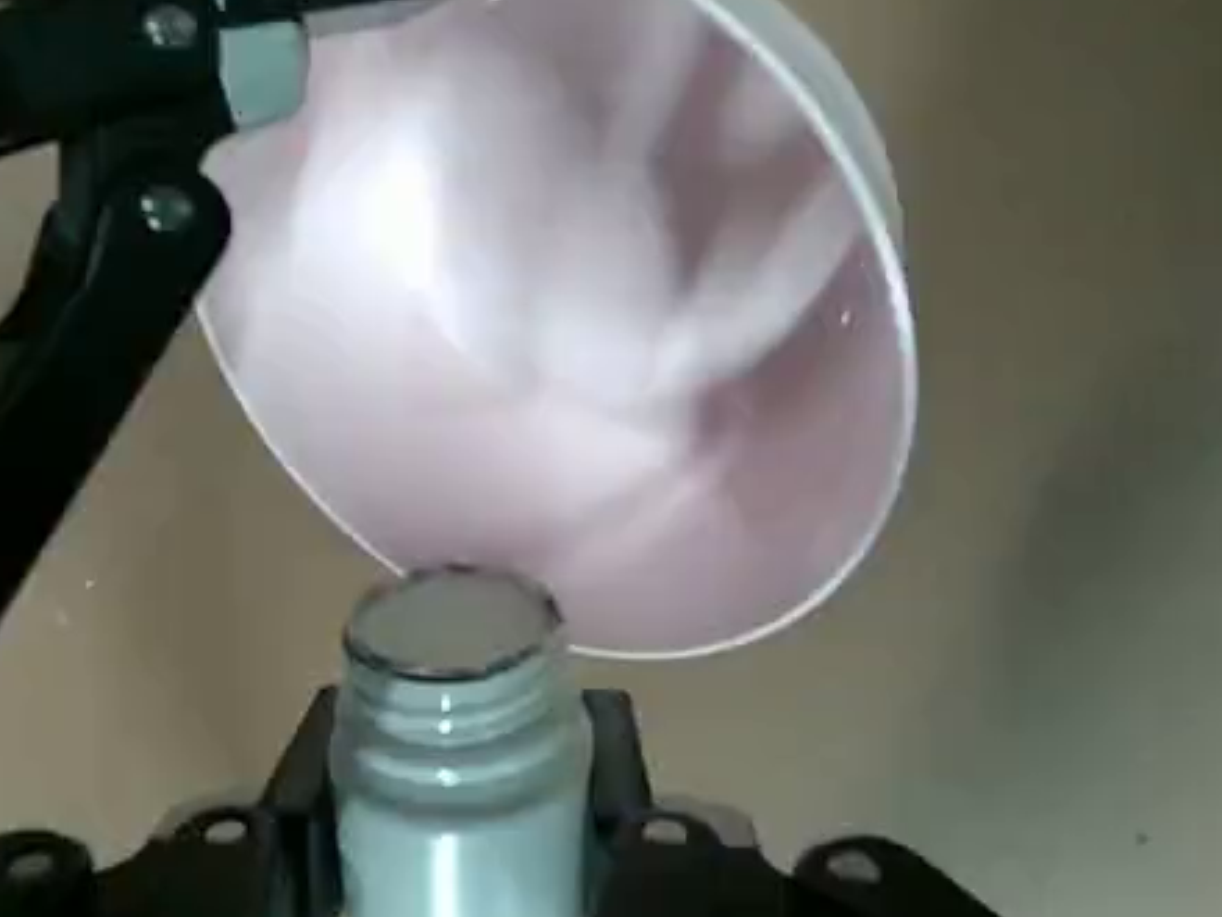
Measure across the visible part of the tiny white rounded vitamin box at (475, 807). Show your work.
True span ≈ 2.9 cm
Edge pixels: (337, 807), (587, 807)
Span in the image = 587 − 337 = 250 px
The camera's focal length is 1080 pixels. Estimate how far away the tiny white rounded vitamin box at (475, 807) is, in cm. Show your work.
Depth = focal length × true span ÷ span in the image = 1080 × 2.9 ÷ 250 = 12.5 cm
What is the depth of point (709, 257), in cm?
18.9
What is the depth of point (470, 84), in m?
0.19
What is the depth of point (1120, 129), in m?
0.31
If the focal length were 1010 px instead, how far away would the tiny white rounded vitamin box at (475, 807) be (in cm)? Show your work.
Depth = focal length × true span ÷ span in the image = 1010 × 2.9 ÷ 250 = 11.7 cm
